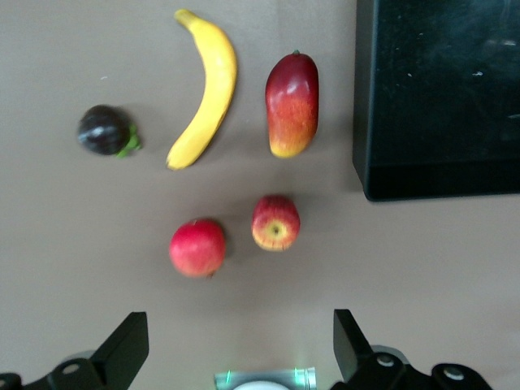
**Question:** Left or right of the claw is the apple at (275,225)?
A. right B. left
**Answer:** A.

